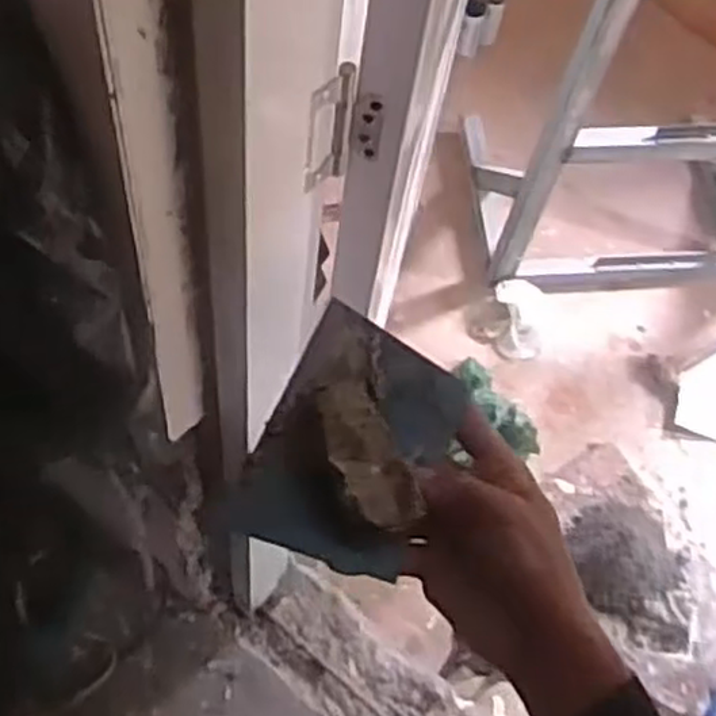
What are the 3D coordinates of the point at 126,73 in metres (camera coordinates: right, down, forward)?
(-0.119, -0.147, 0.464)

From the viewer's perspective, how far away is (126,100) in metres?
0.477

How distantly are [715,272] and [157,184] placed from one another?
194.9cm

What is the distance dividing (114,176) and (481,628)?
321 millimetres

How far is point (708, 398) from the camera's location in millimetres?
2081

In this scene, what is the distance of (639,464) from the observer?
2033 mm

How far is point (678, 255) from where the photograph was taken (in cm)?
225.3

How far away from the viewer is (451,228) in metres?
2.142

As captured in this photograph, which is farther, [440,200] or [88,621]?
[440,200]

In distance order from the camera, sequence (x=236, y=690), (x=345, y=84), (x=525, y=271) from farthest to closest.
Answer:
(x=525, y=271) > (x=236, y=690) > (x=345, y=84)

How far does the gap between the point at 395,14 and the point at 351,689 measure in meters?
1.178

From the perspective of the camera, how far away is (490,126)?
2.458 m

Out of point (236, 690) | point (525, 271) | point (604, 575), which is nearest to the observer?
point (236, 690)

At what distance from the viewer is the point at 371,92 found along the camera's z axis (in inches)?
23.55

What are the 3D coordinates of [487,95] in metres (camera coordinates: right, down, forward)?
(0.349, -0.706, 2.429)

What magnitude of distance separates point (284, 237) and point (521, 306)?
149.3 centimetres

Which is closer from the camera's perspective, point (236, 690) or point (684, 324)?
point (236, 690)

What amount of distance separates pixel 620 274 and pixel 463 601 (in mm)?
1800

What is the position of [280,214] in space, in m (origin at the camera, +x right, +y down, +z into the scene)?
(-0.052, -0.098, 0.618)

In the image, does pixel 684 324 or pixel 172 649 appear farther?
pixel 684 324

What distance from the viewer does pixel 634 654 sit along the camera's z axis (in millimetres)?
1825

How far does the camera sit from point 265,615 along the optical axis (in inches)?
59.18

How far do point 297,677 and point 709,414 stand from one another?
112.1 centimetres
